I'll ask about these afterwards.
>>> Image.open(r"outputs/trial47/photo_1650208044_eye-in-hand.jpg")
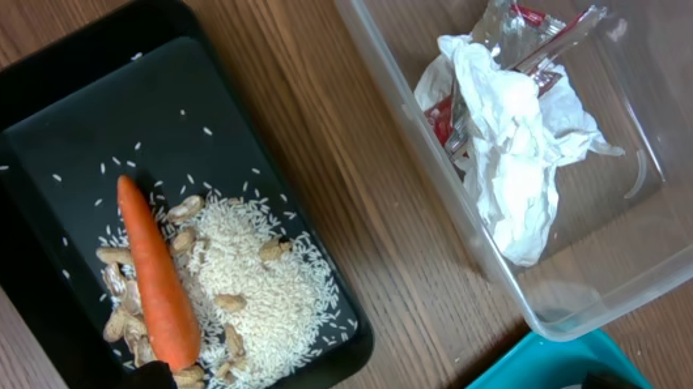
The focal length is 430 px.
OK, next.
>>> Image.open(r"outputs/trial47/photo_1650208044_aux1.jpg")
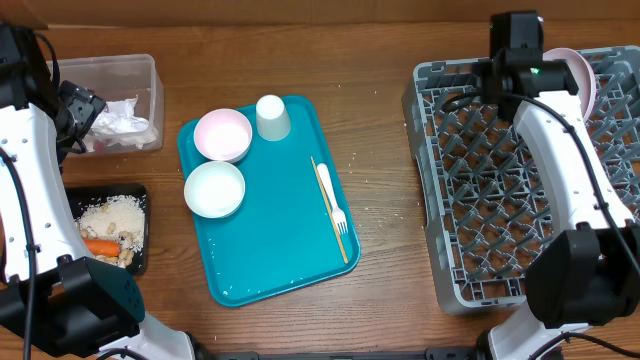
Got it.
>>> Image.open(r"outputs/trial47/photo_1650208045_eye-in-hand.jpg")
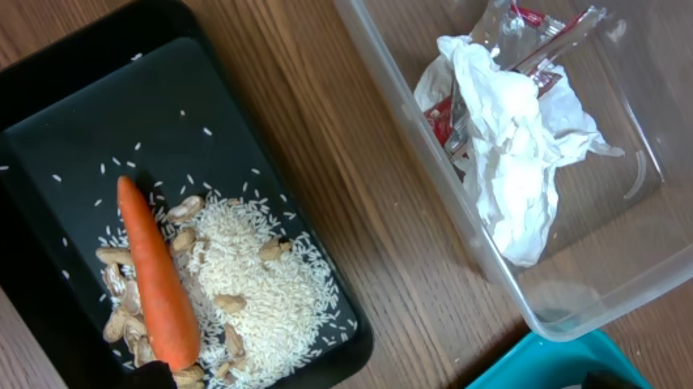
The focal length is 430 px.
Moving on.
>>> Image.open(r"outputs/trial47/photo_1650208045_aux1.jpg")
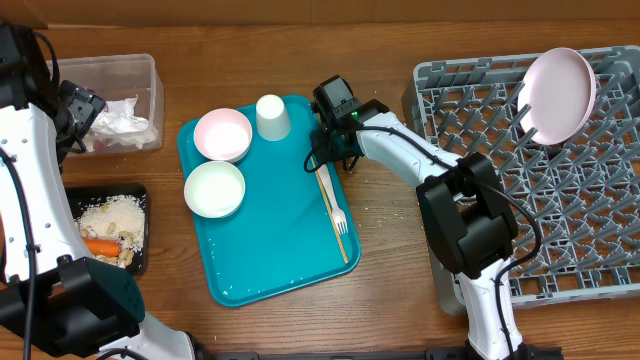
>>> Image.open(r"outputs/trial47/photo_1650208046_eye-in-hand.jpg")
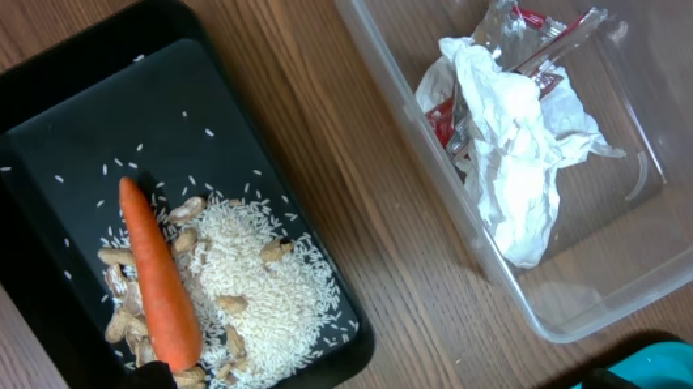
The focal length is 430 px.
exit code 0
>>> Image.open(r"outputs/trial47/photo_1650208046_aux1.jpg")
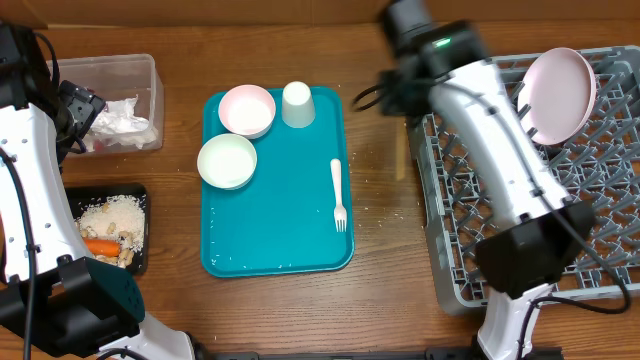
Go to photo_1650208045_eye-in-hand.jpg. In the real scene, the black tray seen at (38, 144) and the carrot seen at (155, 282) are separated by 0.129 meters, point to point.
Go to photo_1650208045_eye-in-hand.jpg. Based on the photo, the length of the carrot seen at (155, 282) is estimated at 0.134 meters.
